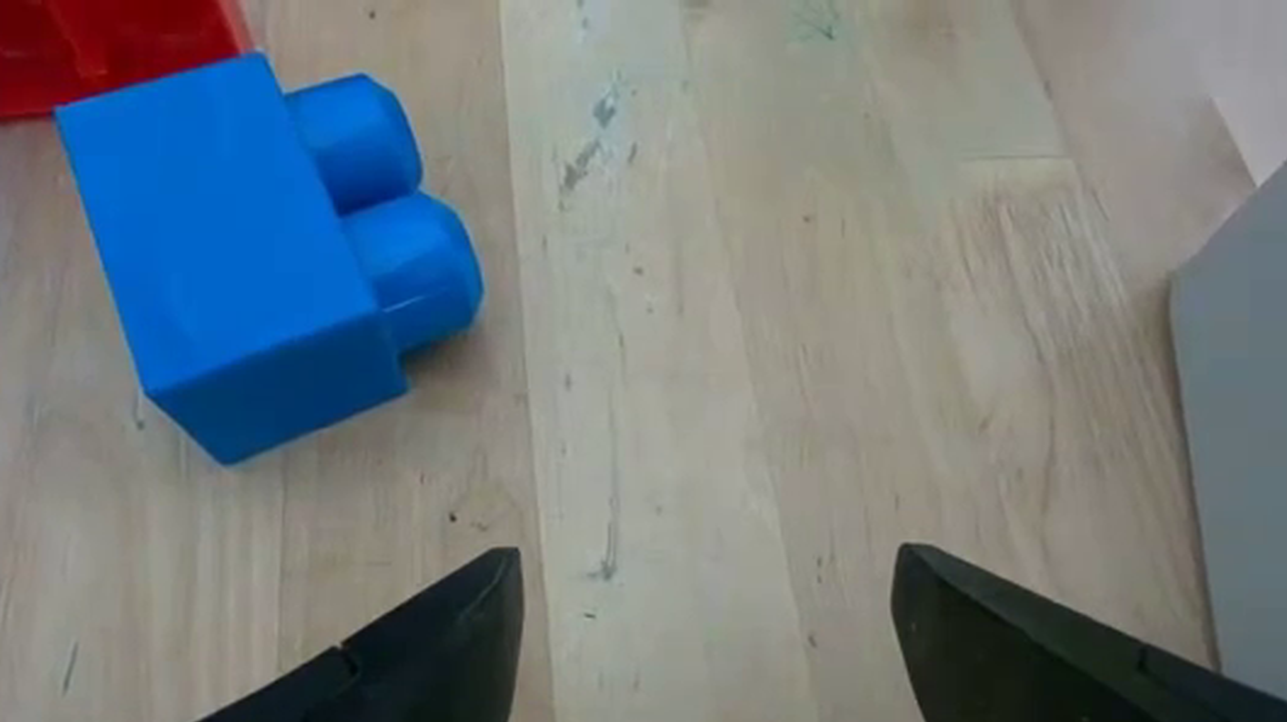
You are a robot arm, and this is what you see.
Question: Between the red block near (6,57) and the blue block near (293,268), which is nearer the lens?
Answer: blue block

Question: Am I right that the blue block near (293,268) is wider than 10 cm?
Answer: No.

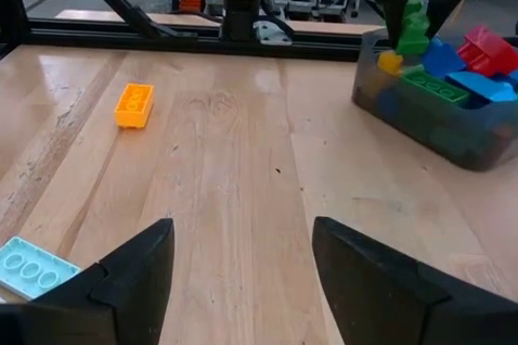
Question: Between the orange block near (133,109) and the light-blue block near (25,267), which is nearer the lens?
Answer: light-blue block

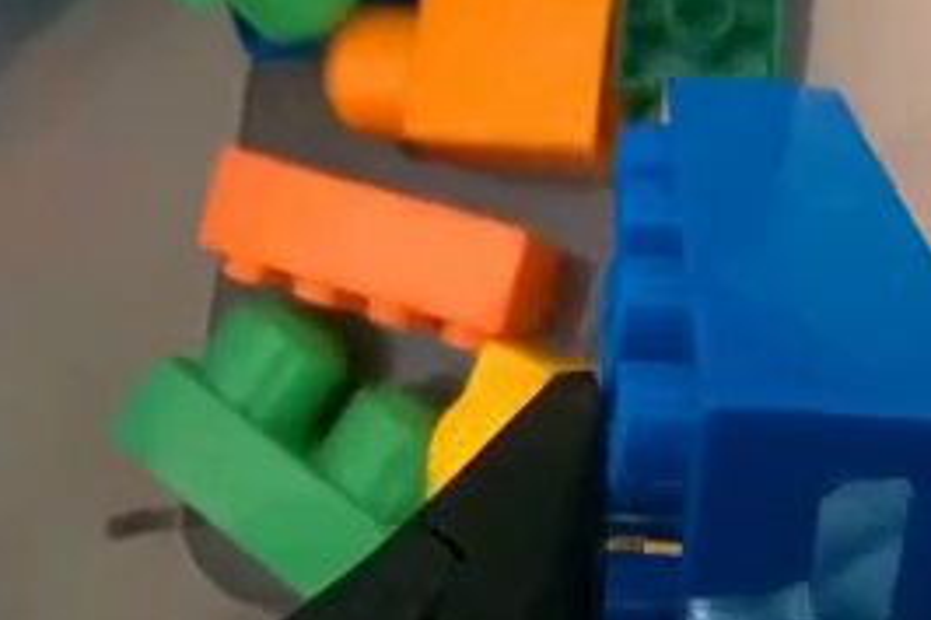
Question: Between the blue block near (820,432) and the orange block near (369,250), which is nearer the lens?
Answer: blue block

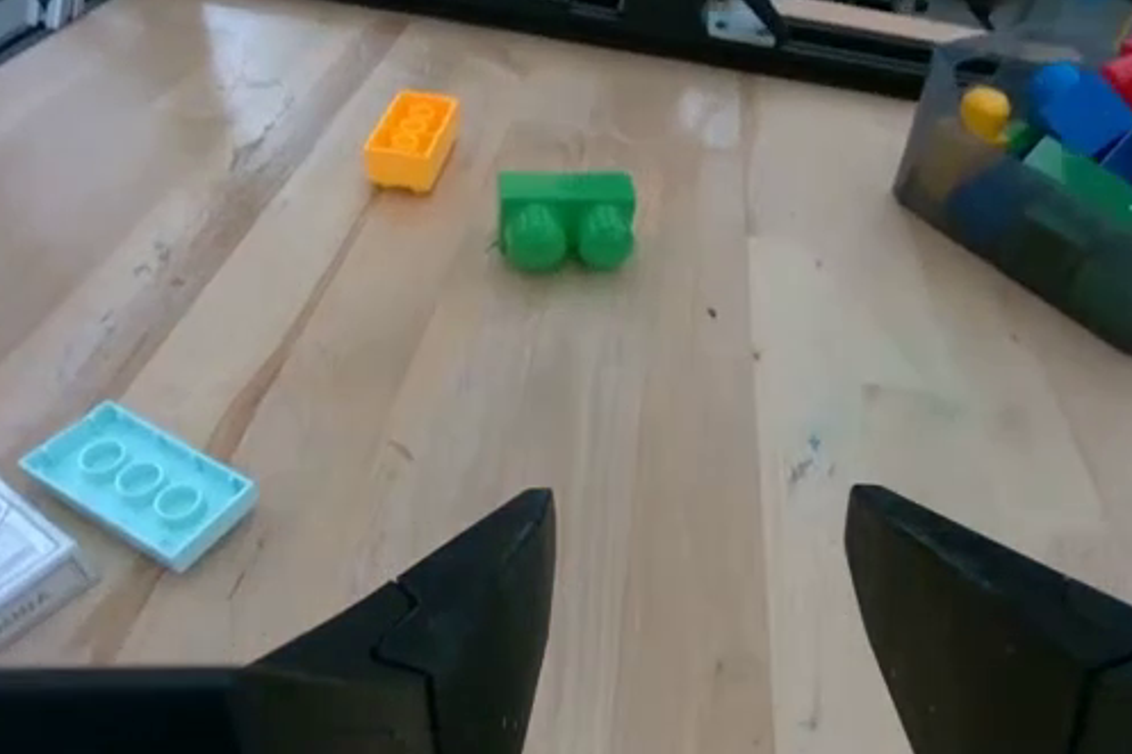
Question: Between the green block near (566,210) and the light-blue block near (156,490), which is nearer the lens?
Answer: light-blue block

